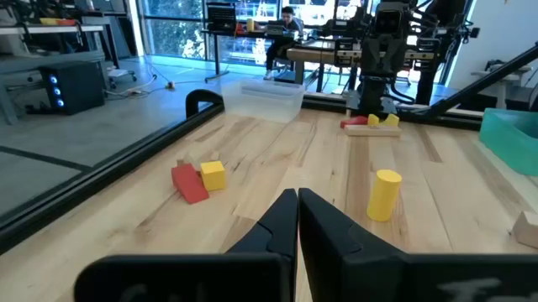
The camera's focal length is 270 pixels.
The sideways correction needed to align the end effector with the pale wooden block at (525, 226) is 28.2 cm right.
For the jaws to point directly at the pale wooden block at (525, 226), the camera frame direction is down.
The forward distance from the fingertips along the approach axis to the pale wooden block at (525, 226) is 16.9 cm.
The red block at (186, 179) sits 29.9 cm from the gripper's fingertips.
The gap between the jaw tips and the yellow cube at (212, 169) is about 28.8 cm.
In the left-right direction, the yellow cylinder at (383, 196) is displaced from the claw by 12.4 cm right.
In the gripper's forward direction, the gap from the tips to the yellow cylinder at (383, 196) measures 19.4 cm.
